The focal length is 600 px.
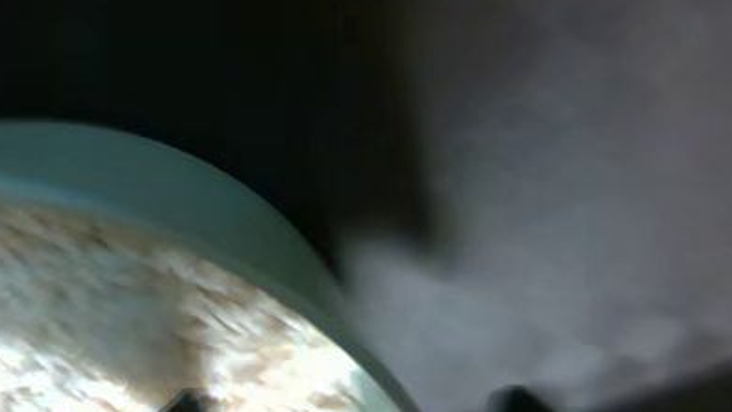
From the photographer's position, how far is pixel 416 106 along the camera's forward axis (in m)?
0.10

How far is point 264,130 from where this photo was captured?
0.09 metres

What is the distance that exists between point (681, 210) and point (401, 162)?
2.06 inches

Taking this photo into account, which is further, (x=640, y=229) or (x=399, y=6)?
(x=640, y=229)

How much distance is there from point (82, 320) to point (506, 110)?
75 mm

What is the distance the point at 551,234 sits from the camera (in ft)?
0.35

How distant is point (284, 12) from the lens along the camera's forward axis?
8.7cm

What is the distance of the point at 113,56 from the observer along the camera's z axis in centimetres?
8.7

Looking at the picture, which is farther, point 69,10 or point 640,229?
point 640,229

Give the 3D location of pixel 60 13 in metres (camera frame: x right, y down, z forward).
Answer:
(-0.044, -0.027, 0.084)

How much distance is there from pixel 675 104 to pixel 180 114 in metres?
0.08

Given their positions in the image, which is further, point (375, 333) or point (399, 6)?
point (375, 333)

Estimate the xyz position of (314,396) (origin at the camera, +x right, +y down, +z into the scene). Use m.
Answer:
(-0.009, 0.033, 0.104)

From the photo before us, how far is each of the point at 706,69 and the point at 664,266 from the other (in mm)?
37

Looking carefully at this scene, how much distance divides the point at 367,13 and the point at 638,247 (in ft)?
0.21

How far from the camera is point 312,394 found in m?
0.10

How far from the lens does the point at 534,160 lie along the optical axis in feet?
0.33

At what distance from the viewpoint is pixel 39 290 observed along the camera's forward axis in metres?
0.09

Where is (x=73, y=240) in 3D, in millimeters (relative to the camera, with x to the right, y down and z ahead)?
(-44, 5, 89)

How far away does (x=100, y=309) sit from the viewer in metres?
0.09
